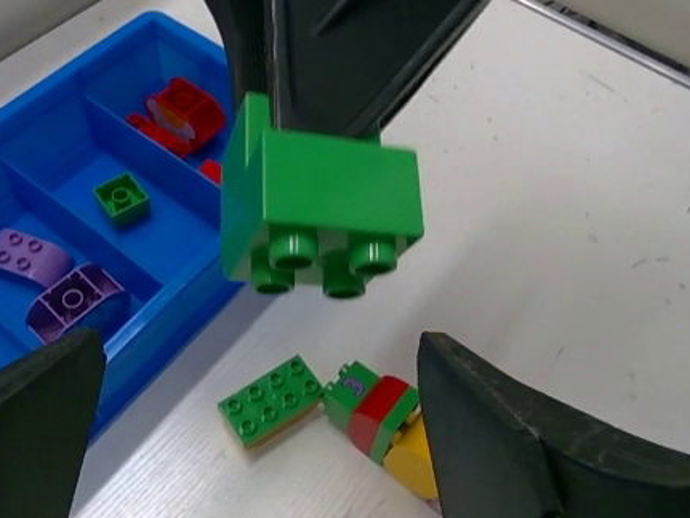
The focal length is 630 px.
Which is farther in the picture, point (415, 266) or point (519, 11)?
point (519, 11)

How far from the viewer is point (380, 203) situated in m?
0.12

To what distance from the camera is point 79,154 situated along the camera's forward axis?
497 millimetres

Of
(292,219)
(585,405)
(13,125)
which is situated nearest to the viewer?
(292,219)

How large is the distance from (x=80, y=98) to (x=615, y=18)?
2.000ft

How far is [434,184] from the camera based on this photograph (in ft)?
1.80

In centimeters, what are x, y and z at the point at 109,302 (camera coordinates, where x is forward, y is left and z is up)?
(40.2, 15.6, -2.9)

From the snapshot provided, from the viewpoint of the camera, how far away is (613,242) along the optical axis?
0.54 metres

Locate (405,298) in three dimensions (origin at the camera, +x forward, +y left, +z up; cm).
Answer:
(48.5, -4.5, -3.0)

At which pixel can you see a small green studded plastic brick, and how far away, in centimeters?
(324,197), 11.6 centimeters

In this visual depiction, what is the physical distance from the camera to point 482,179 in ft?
1.84

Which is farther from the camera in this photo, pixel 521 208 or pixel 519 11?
pixel 519 11

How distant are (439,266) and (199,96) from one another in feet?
0.78

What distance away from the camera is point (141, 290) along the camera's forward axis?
1.385 feet

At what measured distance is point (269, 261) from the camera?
12.7 centimetres

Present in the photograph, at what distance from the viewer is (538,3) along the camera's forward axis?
70.9 cm

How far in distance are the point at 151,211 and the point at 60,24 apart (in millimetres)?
282

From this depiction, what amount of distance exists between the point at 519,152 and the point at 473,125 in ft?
0.16
